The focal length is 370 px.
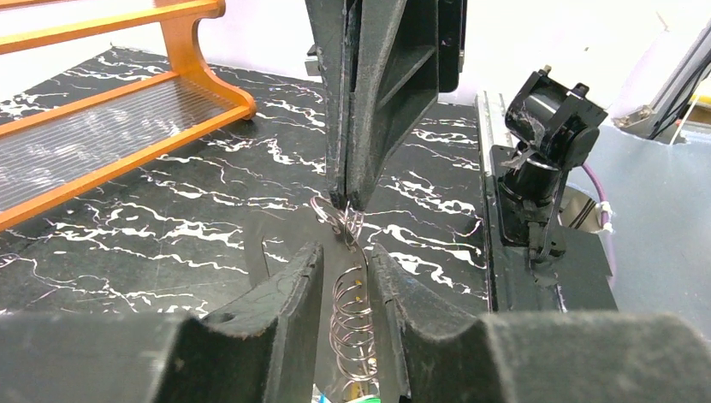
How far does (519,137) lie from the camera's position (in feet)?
1.389

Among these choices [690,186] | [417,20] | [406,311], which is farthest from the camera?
[690,186]

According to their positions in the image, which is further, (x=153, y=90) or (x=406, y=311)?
(x=153, y=90)

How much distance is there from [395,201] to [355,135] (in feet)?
1.076

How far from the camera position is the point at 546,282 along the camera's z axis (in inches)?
14.90

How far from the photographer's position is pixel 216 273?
1.140ft

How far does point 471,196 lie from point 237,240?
288mm

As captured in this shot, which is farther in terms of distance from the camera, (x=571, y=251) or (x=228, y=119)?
(x=228, y=119)

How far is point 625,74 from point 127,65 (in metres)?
0.750

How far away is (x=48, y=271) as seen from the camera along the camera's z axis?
13.03 inches

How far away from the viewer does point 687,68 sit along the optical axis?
58.8 centimetres

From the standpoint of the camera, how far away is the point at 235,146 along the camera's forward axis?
0.503 metres

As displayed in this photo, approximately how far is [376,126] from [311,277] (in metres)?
0.059

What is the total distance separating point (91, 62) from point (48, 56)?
0.205 feet

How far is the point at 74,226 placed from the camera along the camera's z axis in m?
0.373

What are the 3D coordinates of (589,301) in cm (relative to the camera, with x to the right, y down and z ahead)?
(23.0, 9.8, 36.2)

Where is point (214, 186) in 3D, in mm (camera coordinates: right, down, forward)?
(-168, -18, 438)

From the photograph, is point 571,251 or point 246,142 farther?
point 246,142

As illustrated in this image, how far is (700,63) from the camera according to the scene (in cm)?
57.6

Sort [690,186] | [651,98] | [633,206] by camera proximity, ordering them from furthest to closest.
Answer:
1. [651,98]
2. [690,186]
3. [633,206]

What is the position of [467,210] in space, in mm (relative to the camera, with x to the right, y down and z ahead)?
(136, 10, 449)

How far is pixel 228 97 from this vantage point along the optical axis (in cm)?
55.2

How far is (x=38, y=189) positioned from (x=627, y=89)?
2.917 feet
